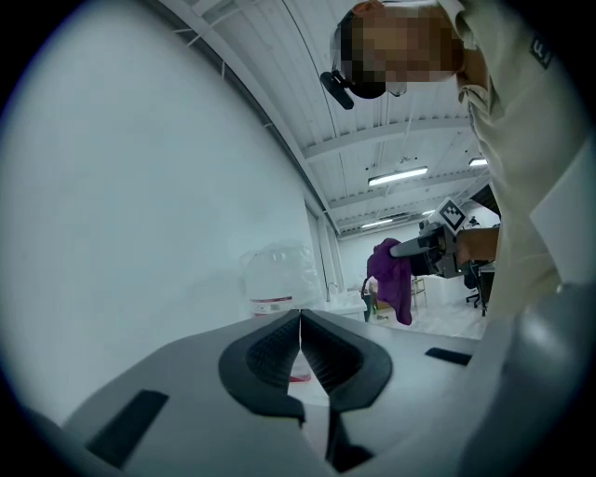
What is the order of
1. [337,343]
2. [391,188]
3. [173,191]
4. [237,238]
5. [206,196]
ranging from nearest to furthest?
[337,343], [173,191], [206,196], [237,238], [391,188]

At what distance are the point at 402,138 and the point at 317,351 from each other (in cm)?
278.7

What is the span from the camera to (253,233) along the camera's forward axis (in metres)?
0.781

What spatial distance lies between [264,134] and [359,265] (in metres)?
4.270

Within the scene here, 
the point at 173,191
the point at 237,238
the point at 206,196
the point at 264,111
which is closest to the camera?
the point at 173,191

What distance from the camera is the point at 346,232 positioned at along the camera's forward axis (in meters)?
4.577

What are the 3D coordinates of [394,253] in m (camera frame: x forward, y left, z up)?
(0.253, -0.197, -0.030)

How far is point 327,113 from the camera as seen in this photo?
4.607 ft

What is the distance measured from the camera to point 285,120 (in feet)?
4.778

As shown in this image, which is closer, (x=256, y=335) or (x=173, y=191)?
(x=256, y=335)

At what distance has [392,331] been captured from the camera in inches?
2.52

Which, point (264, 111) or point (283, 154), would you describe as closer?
point (264, 111)

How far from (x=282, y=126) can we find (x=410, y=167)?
2.710 m

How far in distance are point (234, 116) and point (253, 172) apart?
0.478 meters

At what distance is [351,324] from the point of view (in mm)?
78

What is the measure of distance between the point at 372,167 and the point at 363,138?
0.843m

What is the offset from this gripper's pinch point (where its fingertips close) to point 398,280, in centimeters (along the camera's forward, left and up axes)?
(14.0, -20.0, -3.3)

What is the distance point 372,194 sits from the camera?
3.040 meters

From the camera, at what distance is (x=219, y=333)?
0.216ft

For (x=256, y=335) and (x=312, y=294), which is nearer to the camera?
(x=256, y=335)

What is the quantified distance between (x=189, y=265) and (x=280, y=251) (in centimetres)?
31.2

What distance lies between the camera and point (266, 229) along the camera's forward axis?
92.5cm

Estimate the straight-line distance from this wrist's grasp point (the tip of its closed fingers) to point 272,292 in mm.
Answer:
325

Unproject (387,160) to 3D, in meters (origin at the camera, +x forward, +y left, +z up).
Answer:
(2.156, -1.678, 1.463)

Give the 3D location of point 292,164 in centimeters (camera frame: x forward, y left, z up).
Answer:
(206.0, 7.3, 117.9)

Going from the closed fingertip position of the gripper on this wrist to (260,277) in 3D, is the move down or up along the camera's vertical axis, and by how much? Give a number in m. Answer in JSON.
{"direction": "down", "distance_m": 0.067}

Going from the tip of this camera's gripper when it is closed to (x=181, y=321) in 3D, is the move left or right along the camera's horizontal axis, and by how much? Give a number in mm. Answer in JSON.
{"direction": "left", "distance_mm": 356}
